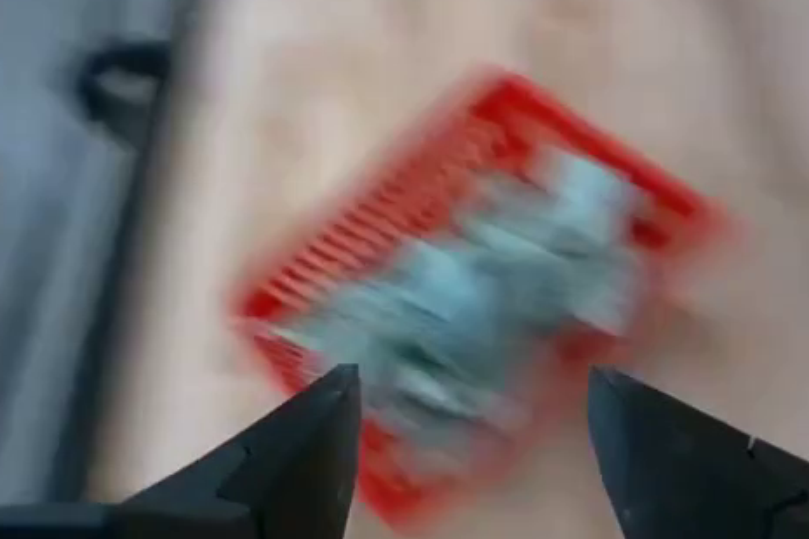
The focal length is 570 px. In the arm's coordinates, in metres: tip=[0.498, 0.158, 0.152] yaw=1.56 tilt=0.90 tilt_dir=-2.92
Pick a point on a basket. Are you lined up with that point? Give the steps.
Basket: at (474, 305)
Spot straight below the gripper: (546, 499)
Gap right in the picture ≈ -0.013 m
Gap up in the picture ≈ 0.053 m
Picture right, in the arm's axes = (cos(yaw), sin(yaw)) = (cos(1.56), sin(1.56)) = (0.011, 1.000)
Picture up, in the arm's axes = (-sin(yaw), cos(yaw)) = (-1.000, 0.011)
Move = gap right · picture right + gap up · picture up = -0.013 · (0.011, 1.000) + 0.053 · (-1.000, 0.011) = (-0.053, -0.012) m
Target = tip + move = (0.498, 0.158) + (-0.053, -0.012) = (0.445, 0.146) m
Length of the move = √((-0.053)² + (-0.012)²) = 0.054 m
Lined up (within 0.02 m)? 0.054 ≥ 0.02, so no
